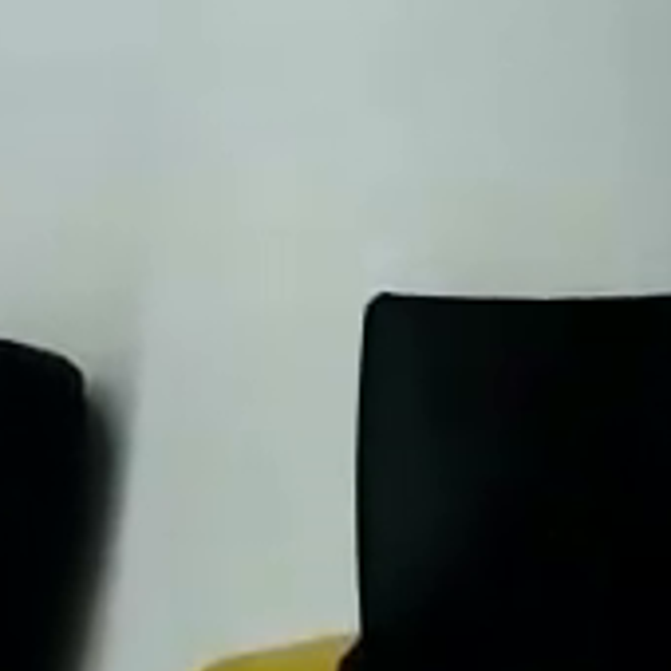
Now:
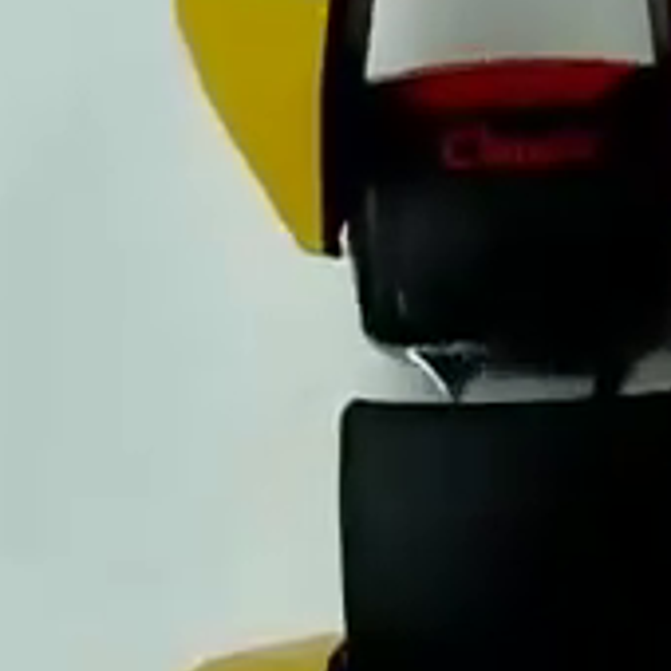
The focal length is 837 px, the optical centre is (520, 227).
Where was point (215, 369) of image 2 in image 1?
out of view
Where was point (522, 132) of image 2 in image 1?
moved
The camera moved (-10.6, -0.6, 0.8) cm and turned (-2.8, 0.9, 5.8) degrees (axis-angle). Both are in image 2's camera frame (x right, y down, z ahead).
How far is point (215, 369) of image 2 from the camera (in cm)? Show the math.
Same point in image 1: out of view, so can't triangulate
Depth by eye ≈ 14.2 cm
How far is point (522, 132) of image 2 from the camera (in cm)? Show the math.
Same point in image 1: it moved, so can't triangulate
Depth by eye ≈ 11.9 cm
